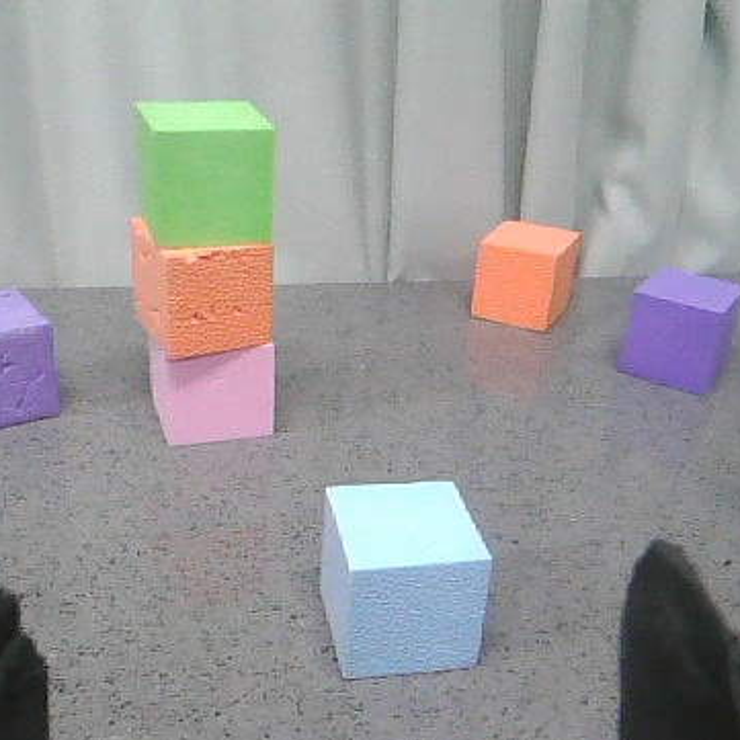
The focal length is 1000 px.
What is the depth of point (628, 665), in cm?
11.0
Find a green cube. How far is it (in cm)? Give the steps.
Location: (206, 152)
Edge pixels: (204, 101), (208, 244)
Apparent span = √((208 − 204)² + (244 − 101)²) = 143 px
True span ≈ 7.8 cm
Distance from the camera = focal length × true span / apparent span = 1000 × 7.8 / 143 = 54.5 cm
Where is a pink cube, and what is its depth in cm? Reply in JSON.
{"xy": [212, 398], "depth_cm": 56.8}
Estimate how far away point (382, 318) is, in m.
0.75
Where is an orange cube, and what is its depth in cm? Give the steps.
Location: (525, 257)
Edge pixels: (516, 324), (534, 223)
Apparent span = √((534 − 516)² + (324 − 223)²) = 103 px
True span ≈ 7.9 cm
Distance from the camera = focal length × true span / apparent span = 1000 × 7.9 / 103 = 76.7 cm
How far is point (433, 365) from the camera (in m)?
0.69
